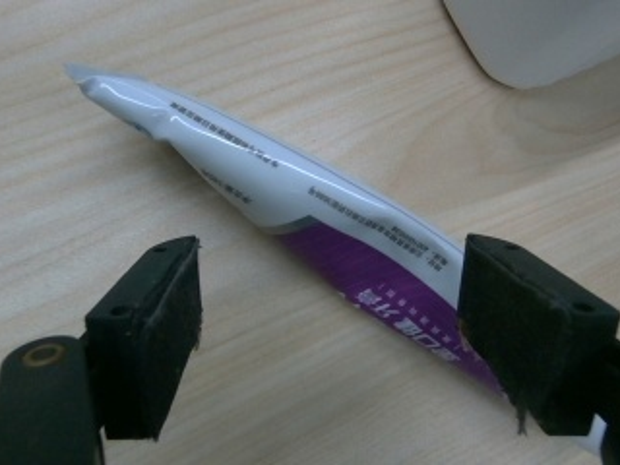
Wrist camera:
**Can you estimate how far the spot at pixel (128,256) is from the tube at (276,183) (centimeters)?**
Approximately 5.9cm.

**how far away is the tube at (276,183) from the camera in this shot
Measure in centimeters.**
Roughly 11.3cm from the viewpoint.

**If you measured straight from the spot at pixel (28,281) to the spot at pixel (126,431) with a ruler, what would you get (centimeters)?**
My estimate is 8.6cm.

**distance from camera to the spot at pixel (128,256) (centimeters)?**
13.6cm, roughly.

**Which of these is closer to the viewer: the spot at pixel (425,394) or the spot at pixel (603,163)?**
The spot at pixel (425,394), it seems.

